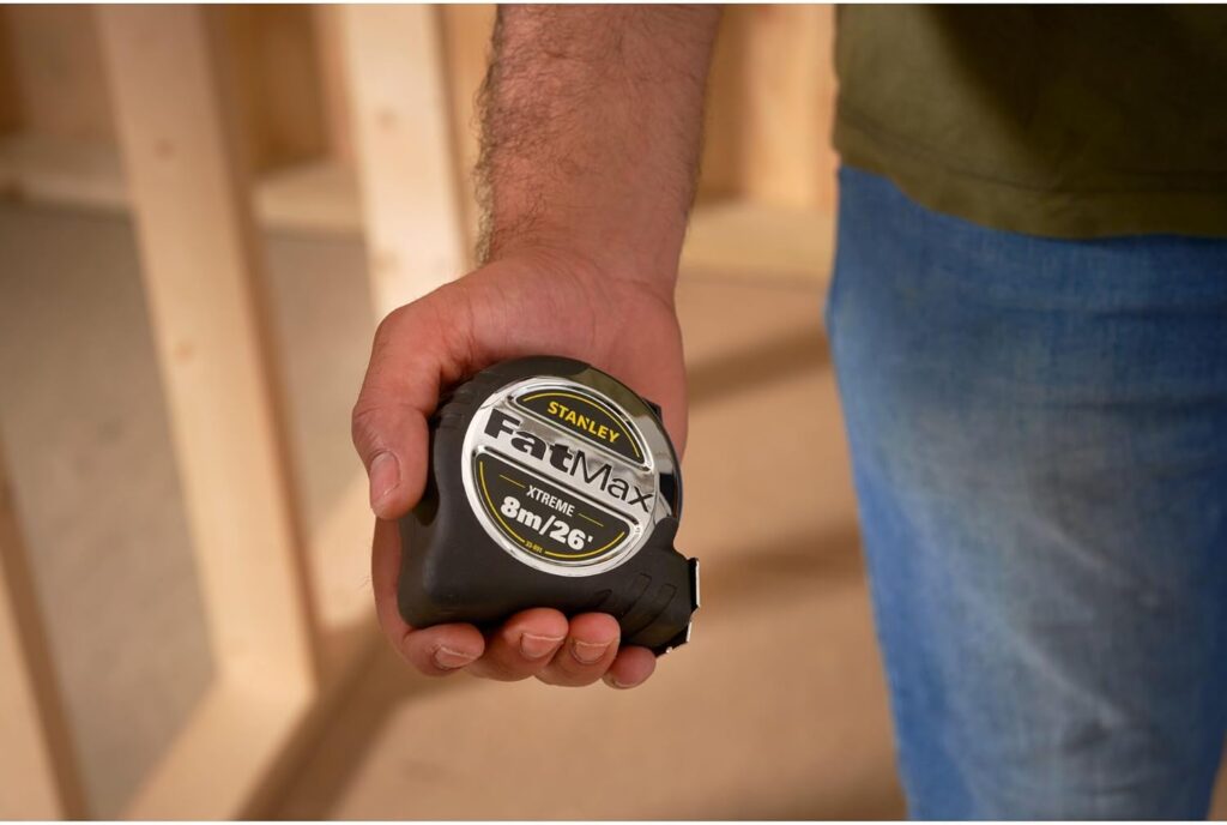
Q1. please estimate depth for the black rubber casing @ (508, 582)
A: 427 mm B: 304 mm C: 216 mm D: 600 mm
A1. D

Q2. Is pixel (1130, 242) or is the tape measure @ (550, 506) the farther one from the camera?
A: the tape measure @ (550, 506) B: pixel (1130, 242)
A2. B

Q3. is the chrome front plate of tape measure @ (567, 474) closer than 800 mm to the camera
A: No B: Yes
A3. B

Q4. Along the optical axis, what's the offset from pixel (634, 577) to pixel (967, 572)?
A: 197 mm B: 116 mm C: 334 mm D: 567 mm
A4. A

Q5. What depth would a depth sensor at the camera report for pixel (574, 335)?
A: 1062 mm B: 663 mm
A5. B

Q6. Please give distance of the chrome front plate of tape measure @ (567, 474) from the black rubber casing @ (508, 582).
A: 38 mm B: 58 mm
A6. A

